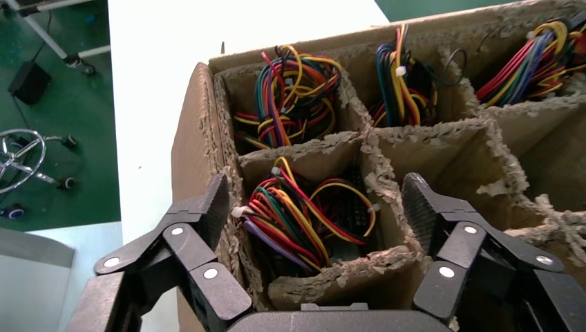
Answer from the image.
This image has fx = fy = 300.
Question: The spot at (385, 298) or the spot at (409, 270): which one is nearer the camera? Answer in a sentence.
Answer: The spot at (409, 270) is closer to the camera.

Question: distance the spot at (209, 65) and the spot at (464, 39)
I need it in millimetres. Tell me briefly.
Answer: Estimated: 208 millimeters.

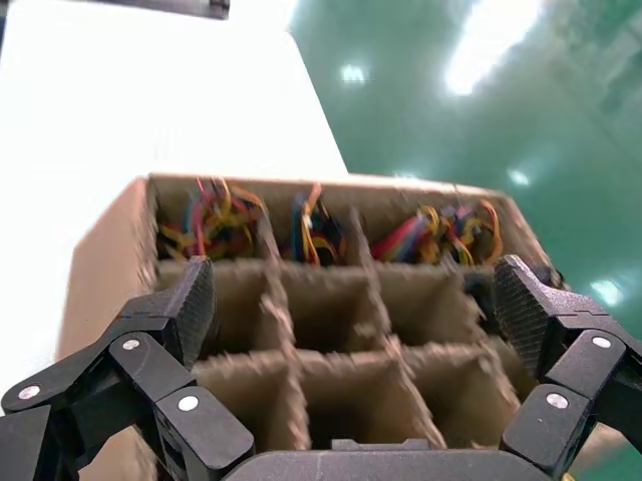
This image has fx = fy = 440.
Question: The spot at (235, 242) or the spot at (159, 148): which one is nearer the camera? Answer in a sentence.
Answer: The spot at (235, 242) is closer to the camera.

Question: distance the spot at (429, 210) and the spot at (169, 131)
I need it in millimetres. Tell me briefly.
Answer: Estimated: 490 millimeters.

